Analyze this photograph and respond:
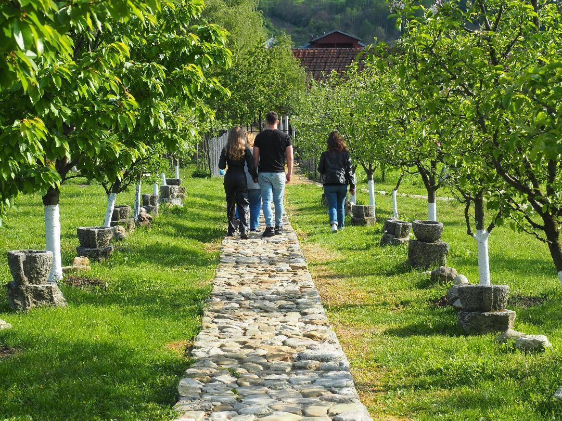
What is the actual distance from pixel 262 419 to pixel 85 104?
3043mm

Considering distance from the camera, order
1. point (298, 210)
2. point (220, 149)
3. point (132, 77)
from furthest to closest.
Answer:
point (220, 149)
point (298, 210)
point (132, 77)

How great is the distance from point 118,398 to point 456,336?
3.64m

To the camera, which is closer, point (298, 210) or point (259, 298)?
point (259, 298)

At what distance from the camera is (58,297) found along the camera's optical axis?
773cm

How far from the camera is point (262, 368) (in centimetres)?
605

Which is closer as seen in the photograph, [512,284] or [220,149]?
[512,284]

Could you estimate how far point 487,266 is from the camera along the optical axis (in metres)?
8.05

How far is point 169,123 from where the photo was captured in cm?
754

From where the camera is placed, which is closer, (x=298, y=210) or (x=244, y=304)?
(x=244, y=304)

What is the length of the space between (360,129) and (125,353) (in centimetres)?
1114

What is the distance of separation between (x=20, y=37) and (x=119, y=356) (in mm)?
3972

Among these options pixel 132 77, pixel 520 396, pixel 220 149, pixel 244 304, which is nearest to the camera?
pixel 520 396

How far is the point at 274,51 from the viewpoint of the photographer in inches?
1695

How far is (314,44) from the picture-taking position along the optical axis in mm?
70688

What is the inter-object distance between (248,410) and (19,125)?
104 inches

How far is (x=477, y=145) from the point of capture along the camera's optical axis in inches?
241

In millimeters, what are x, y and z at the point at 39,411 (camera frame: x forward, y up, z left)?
(4816, -1471, 1768)

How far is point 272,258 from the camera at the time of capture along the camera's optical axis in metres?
11.6

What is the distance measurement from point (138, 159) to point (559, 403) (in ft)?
28.9

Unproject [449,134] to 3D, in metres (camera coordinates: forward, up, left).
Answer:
(6.42, 0.74, -1.65)

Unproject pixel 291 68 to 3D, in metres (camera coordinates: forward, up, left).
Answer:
(48.03, 10.35, -0.74)

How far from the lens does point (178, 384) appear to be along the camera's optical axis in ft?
18.0
